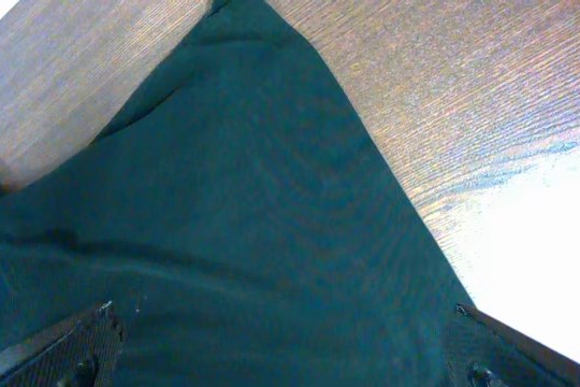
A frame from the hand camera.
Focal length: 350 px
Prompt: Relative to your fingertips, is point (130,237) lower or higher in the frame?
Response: Higher.

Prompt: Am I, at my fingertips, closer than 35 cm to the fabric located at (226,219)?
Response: Yes.

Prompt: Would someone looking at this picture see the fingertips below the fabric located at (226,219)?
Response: Yes.

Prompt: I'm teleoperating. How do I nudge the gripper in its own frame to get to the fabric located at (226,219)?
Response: Left by 5.4 cm, down by 9.0 cm, forward by 21.9 cm.

